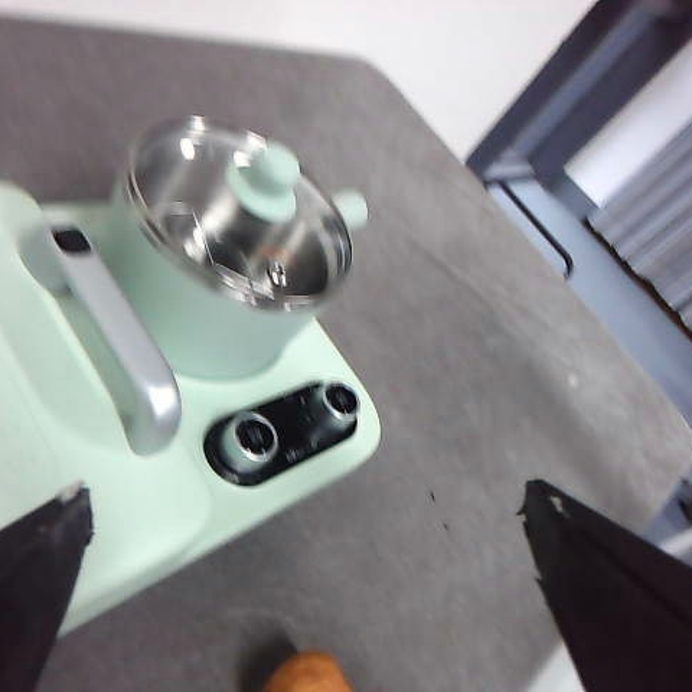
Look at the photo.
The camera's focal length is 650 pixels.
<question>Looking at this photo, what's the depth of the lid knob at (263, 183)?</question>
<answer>395 mm</answer>
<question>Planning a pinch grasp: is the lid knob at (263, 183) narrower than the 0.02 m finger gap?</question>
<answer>no</answer>
